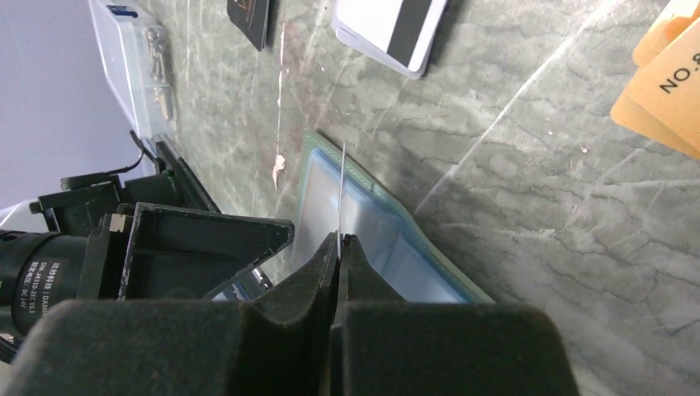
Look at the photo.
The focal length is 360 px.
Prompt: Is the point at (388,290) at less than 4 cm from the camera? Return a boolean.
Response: False

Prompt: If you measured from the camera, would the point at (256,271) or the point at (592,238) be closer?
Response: The point at (592,238)

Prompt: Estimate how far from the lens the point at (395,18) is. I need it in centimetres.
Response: 13.2 cm

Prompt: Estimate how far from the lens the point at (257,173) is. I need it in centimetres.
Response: 28.8 cm

